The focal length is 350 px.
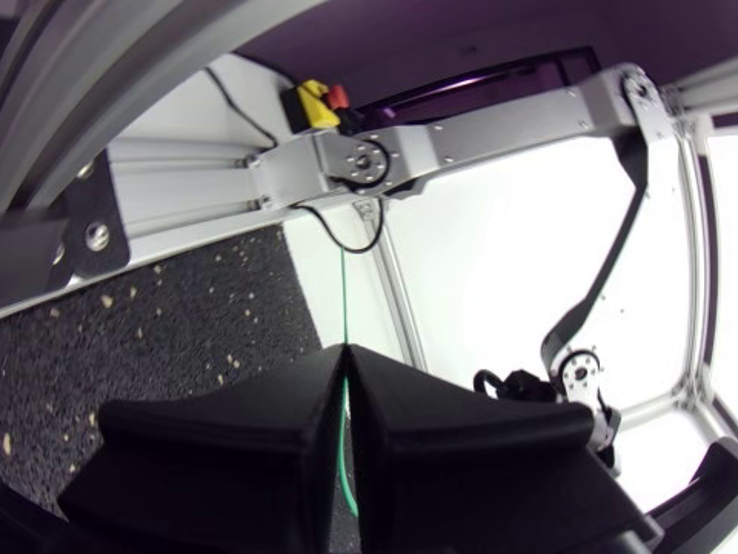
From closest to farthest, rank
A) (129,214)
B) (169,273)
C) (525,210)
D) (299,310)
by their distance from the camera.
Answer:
(129,214) → (169,273) → (299,310) → (525,210)

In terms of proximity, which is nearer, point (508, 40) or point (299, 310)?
point (299, 310)

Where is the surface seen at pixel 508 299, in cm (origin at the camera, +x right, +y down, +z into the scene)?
(30.6, 5.1, 72.7)

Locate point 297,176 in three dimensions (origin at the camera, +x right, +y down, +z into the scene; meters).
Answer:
(-0.065, -0.092, 0.306)

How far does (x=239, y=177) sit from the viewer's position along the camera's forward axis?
0.907 feet

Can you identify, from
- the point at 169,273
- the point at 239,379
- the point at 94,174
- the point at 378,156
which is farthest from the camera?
the point at 378,156

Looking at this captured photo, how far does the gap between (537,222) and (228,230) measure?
625mm

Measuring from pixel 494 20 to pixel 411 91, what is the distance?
2.761ft

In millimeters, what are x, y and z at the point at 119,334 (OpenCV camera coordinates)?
(-146, 36, 165)

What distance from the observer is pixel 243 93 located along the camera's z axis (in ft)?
1.201

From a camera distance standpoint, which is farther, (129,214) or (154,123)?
(154,123)

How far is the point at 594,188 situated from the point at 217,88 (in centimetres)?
70.8

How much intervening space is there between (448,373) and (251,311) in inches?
24.68

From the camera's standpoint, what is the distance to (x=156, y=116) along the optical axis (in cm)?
22.9

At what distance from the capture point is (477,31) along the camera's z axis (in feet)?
6.640

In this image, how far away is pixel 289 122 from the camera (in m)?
0.470

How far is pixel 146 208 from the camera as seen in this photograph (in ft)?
0.586

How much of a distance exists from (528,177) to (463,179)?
13.8cm

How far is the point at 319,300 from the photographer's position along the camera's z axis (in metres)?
0.449

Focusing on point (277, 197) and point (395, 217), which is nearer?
point (277, 197)

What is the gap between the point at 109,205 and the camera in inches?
5.61

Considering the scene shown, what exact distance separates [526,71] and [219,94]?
2.637m

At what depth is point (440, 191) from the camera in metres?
0.699
